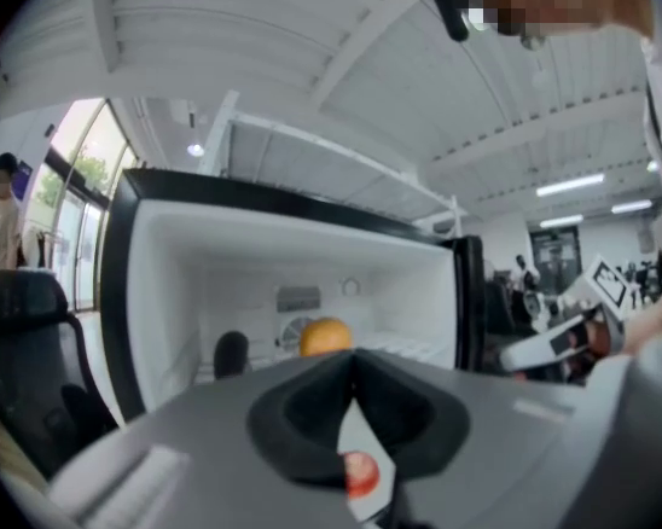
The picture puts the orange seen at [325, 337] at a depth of 20.3 cm.
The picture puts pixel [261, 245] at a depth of 17.8 cm.
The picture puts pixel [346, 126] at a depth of 152.1 cm.
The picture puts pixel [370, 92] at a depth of 127.6 cm.
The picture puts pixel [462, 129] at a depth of 149.8 cm.
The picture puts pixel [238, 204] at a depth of 11.5 cm.
